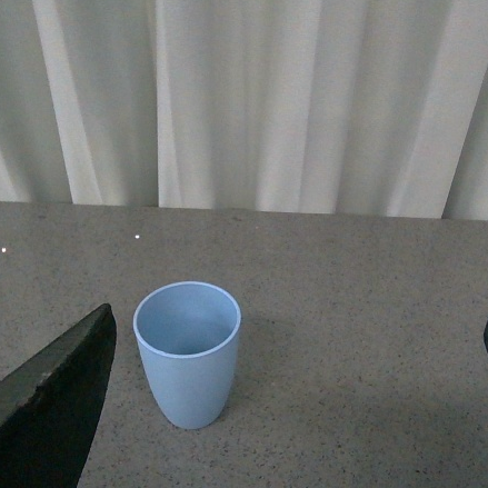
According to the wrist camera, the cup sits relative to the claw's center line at nineteen centimetres down.
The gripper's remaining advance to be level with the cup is twenty-two centimetres.
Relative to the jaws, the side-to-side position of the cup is seven centimetres to the left.
